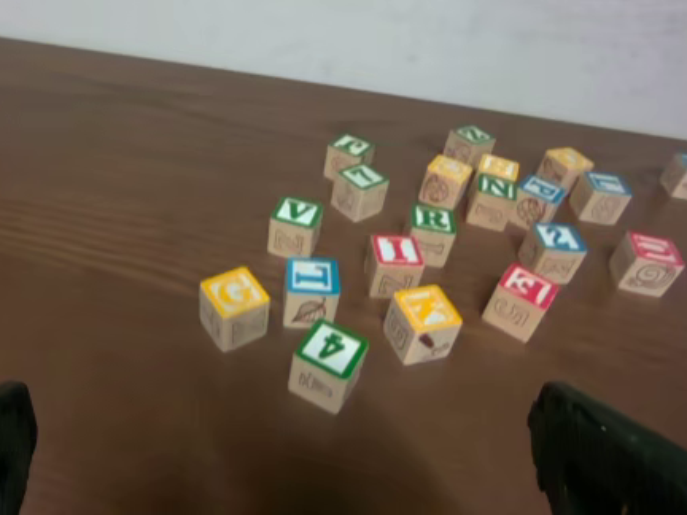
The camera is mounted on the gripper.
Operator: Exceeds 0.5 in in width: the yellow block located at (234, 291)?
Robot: Yes.
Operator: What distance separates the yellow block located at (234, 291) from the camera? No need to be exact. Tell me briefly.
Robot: The yellow block located at (234, 291) has a depth from the camera of 29 cm.
